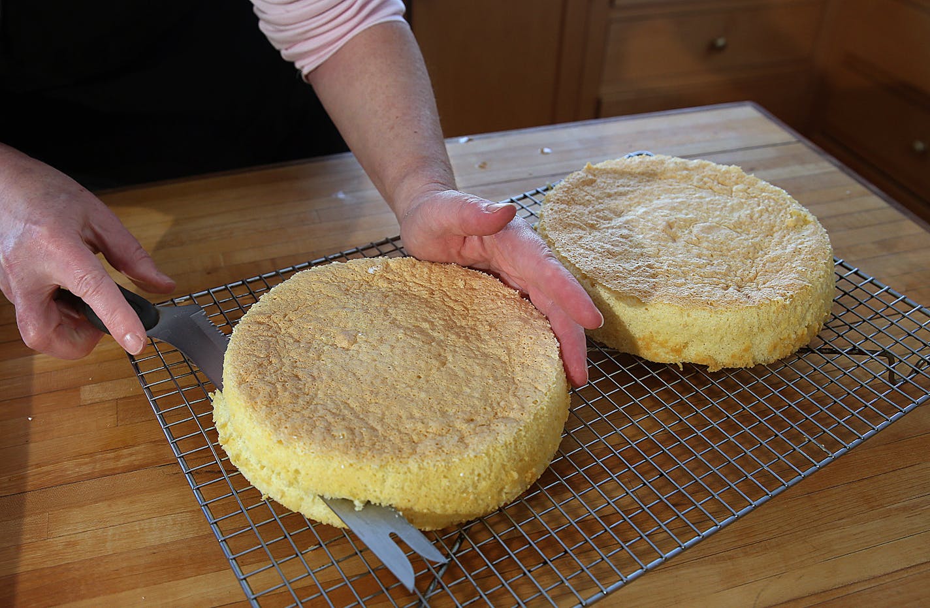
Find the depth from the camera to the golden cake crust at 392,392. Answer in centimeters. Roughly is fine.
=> about 72 cm
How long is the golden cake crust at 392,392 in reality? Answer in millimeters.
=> about 225 mm
